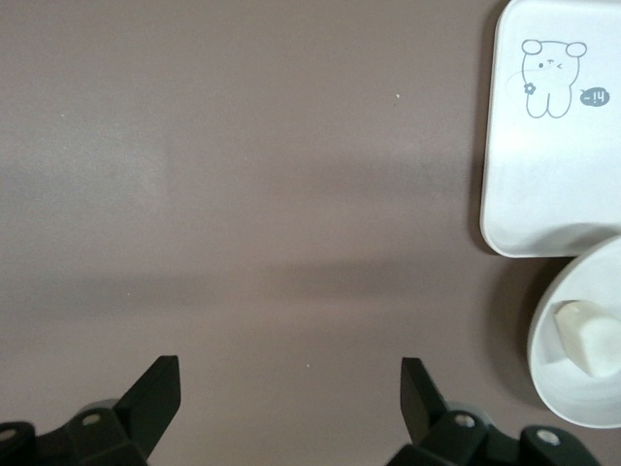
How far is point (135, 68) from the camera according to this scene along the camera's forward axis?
0.914 ft

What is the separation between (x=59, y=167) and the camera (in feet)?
0.930

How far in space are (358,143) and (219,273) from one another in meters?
0.157

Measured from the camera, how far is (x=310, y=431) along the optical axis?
35.0 centimetres

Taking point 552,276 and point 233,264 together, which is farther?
point 552,276

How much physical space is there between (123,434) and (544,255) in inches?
14.07

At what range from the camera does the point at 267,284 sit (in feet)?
1.051

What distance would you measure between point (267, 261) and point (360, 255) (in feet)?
0.263

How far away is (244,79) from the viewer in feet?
0.951

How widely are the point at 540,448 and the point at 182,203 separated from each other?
274 mm

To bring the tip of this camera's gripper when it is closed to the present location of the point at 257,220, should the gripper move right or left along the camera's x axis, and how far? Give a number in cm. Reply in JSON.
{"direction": "left", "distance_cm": 3.6}

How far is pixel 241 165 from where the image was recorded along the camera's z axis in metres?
0.301

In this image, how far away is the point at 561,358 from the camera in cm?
37.0

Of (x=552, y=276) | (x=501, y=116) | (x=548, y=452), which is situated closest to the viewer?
(x=548, y=452)

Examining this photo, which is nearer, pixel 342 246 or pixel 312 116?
pixel 312 116

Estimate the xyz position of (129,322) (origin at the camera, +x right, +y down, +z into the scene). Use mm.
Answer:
(-153, 71, 311)

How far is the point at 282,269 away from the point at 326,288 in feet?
0.138

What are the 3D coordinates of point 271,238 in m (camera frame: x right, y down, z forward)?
(-0.035, 0.001, 0.314)

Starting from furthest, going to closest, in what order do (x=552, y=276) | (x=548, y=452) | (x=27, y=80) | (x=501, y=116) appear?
(x=552, y=276), (x=501, y=116), (x=27, y=80), (x=548, y=452)

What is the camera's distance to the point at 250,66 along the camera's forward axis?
0.289 metres

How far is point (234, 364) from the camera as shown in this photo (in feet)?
1.078

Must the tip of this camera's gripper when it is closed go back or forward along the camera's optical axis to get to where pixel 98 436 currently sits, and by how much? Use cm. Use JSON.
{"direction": "back", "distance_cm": 6.5}

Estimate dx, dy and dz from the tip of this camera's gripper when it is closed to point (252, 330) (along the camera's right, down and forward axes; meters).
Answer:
(-0.042, 0.019, 0.161)

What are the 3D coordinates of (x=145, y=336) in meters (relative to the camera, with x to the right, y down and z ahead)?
(-0.141, 0.083, 0.314)

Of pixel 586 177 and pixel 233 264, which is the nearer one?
pixel 233 264

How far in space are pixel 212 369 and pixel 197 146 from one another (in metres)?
0.190

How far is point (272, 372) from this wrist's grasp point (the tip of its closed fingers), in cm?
18.2
